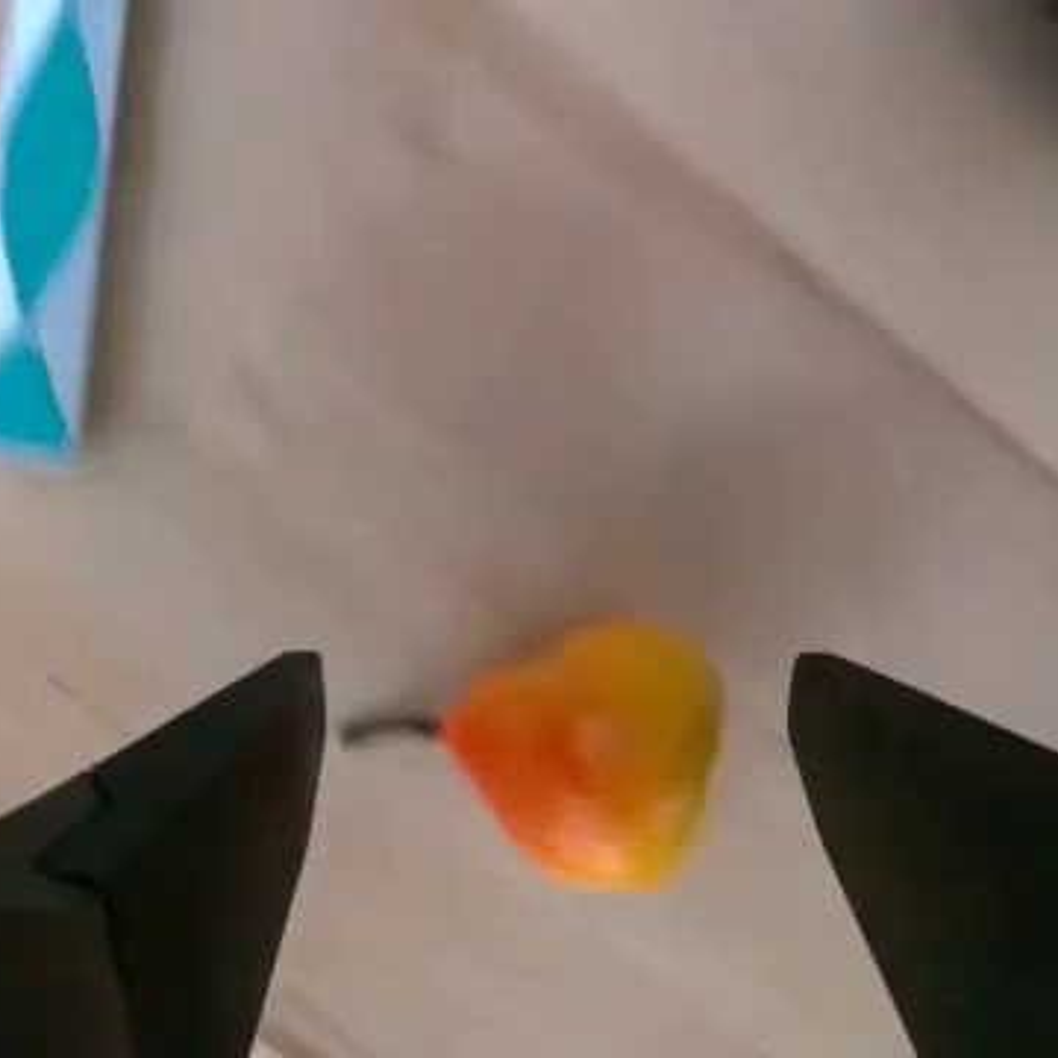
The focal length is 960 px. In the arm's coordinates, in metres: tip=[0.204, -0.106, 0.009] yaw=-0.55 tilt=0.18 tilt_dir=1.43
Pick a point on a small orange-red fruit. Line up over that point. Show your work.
Small orange-red fruit: at (595, 747)
Going straight down, the gripper lands at: (566, 700)
Error right in the picture ≈ 0.004 m
Error up in the picture ≈ -0.005 m
Picture right, in the arm's axes = (cos(yaw), sin(yaw)) = (cos(-0.55), sin(-0.55)) = (0.853, -0.523)
Picture up, in the arm's axes = (-sin(yaw), cos(yaw)) = (0.523, 0.853)
Move = error right × picture right + error up × picture up = 0.004 × (0.853, -0.523) + (-0.005) × (0.523, 0.853) = (0.001, -0.006) m
Goal = tip + move = (0.204, -0.106) + (0.001, -0.006) = (0.205, -0.112) m
Distance to move = √(0.001² + (-0.006)²) = 0.006 m
Already lined up (within 0.02 m)? 0.006 < 0.02, so yes
